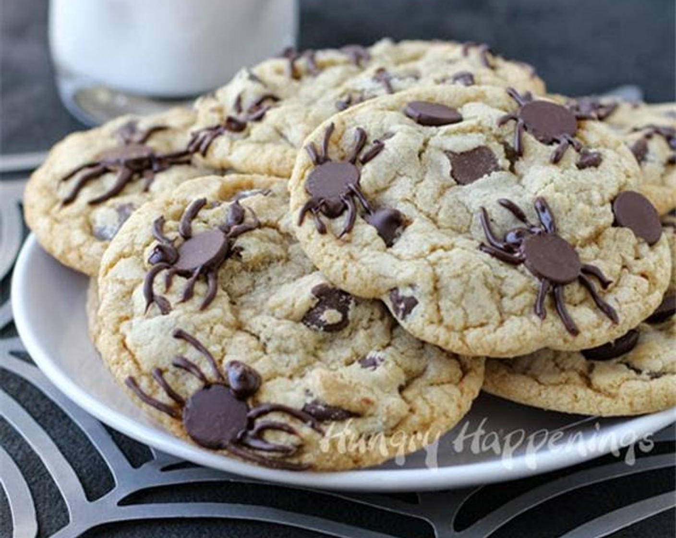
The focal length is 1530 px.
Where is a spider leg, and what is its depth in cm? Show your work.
Position in the image: (264, 459)
Edges: (225, 448), (307, 468)
Apparent span = sqrt((307 - 225)^2 + (468 - 448)^2) = 84 px
Physical span: about 1.9 cm
Distance from the camera = focal length * physical span / apparent span = 1530 * 1.9 / 84 = 34.6 cm
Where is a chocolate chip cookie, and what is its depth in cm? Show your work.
Position in the image: (264, 337)
Edges: (110, 246), (435, 438)
Apparent span = sqrt((435 - 110)^2 + (438 - 246)^2) = 377 px
Physical span: about 8.9 cm
Distance from the camera = focal length * physical span / apparent span = 1530 * 8.9 / 377 = 36.1 cm
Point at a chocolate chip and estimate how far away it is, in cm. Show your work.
Position in the image: (214, 416)
Edges: (183, 423), (248, 409)
Apparent span = sqrt((248 - 183)^2 + (423 - 409)^2) = 66 px
Physical span: about 1.5 cm
Distance from the camera = focal length * physical span / apparent span = 1530 * 1.5 / 66 = 34.8 cm
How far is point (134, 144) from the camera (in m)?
0.435
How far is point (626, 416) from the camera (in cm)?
37.1
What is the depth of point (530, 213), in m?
0.373
